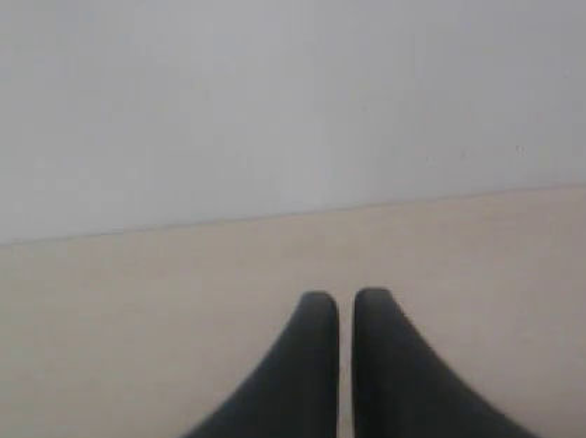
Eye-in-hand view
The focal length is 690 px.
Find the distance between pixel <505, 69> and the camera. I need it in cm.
61.6
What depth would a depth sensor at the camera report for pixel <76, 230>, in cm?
72.0
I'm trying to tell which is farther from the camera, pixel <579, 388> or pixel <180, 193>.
pixel <180, 193>
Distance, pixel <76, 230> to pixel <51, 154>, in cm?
8.4
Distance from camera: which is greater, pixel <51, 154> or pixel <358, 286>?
pixel <51, 154>
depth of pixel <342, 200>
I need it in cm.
69.0
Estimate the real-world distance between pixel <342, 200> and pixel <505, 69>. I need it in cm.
20.2
